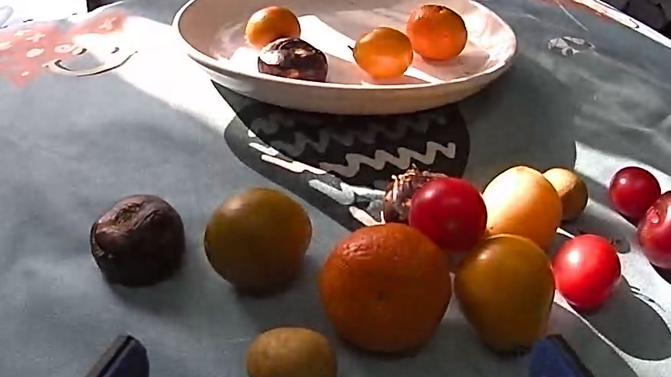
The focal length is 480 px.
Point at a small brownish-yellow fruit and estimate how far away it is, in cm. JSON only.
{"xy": [292, 366], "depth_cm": 13.9}
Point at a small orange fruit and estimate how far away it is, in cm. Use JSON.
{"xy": [386, 289], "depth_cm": 15.1}
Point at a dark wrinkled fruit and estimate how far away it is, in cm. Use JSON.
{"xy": [137, 240], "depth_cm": 17.8}
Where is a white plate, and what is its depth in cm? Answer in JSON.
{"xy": [339, 6], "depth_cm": 42.3}
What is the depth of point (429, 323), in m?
0.155
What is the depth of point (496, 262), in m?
0.158
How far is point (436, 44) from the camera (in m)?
0.322
